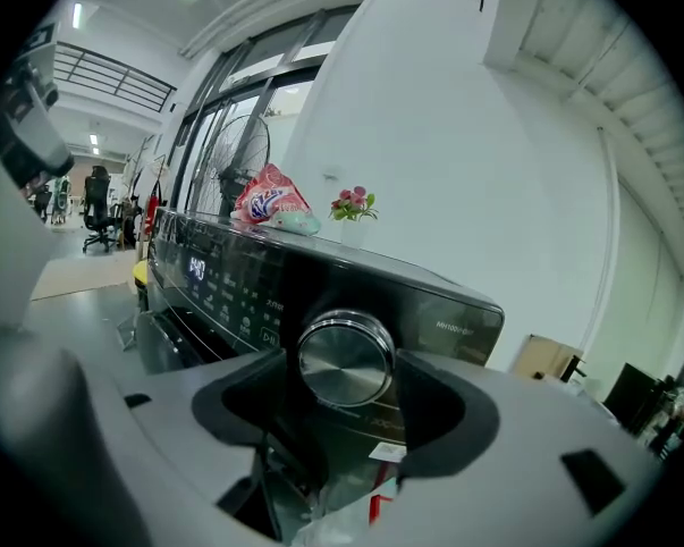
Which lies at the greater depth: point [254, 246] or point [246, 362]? Point [254, 246], I'd say.
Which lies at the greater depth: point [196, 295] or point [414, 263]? Point [414, 263], I'd say.
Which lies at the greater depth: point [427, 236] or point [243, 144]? Point [243, 144], I'd say.
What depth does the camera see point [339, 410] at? It's about 11.9 cm away.
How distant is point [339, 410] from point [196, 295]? 18.4 cm or so.
